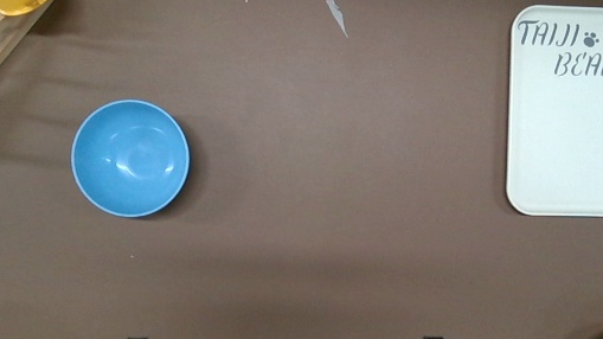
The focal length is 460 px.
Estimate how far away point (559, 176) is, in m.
0.582
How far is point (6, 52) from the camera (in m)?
0.561
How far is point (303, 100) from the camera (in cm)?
57.6
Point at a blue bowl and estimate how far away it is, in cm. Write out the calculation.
Location: (130, 157)
Opposite edges: (88, 116), (172, 201)
Span in the image = √((172 − 88)² + (201 − 116)²) = 120 px
Actual span ≈ 13.5 cm
Depth = focal length × actual span ÷ span in the image = 460 × 13.5 ÷ 120 = 51.8 cm
